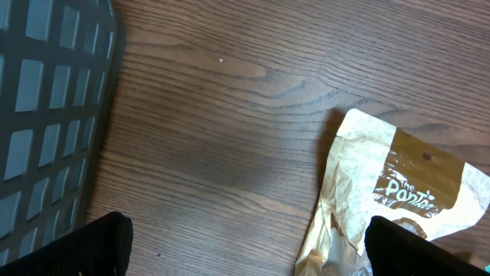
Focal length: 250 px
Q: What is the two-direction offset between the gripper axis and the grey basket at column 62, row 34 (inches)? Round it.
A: 4 inches to the left, 3 inches up.
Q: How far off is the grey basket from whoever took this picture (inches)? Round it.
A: About 5 inches.
